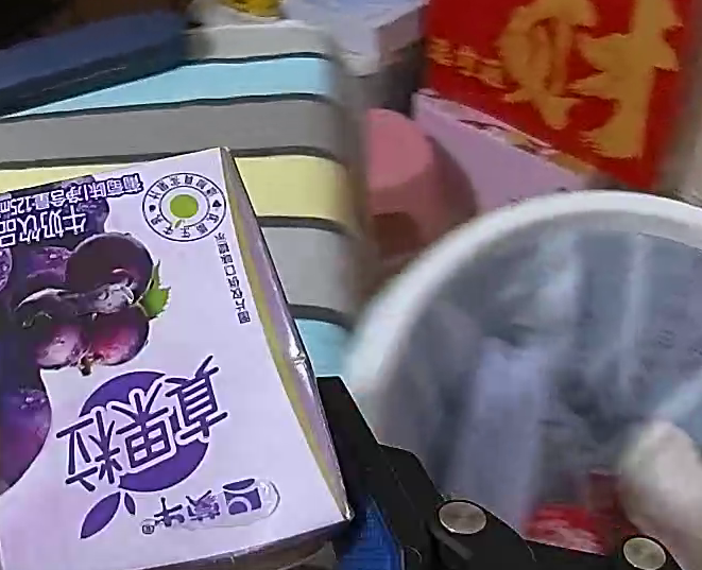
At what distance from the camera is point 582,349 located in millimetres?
321

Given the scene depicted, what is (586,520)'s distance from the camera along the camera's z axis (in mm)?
252

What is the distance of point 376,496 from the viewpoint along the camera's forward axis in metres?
0.087

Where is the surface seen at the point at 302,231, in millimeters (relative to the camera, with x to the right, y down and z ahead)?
(-20, -22, 274)

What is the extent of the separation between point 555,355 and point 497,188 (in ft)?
2.165

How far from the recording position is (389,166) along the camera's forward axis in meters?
0.842

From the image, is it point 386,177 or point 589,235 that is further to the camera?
point 386,177

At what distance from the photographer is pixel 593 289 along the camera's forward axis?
296 millimetres

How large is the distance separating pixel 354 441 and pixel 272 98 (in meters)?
0.280

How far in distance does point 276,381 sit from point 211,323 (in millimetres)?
13

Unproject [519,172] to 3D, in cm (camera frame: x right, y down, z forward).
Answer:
(24.7, -15.2, 90.6)

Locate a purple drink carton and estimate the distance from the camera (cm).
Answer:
(140, 376), 8.9 cm

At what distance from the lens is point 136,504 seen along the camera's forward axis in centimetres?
8.0

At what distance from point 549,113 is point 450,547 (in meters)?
0.854

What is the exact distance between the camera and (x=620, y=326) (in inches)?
12.17

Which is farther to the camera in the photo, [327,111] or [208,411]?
[327,111]

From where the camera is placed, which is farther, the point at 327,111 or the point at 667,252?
the point at 327,111

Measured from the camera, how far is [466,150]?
94.7 centimetres
